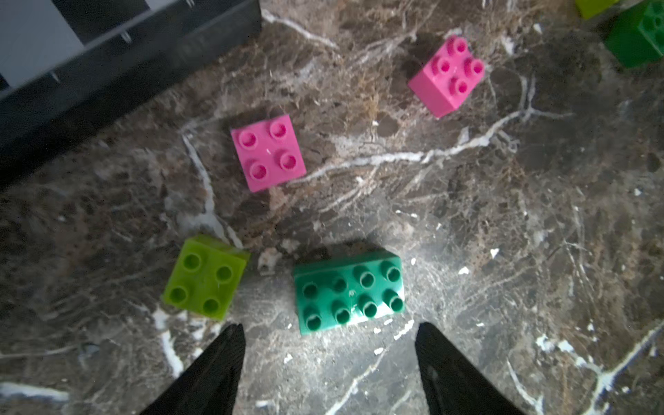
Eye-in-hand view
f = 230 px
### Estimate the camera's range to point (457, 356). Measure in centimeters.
~7.3 centimetres

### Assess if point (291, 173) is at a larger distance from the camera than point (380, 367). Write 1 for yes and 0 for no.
0

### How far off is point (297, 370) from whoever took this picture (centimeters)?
~14.7 centimetres

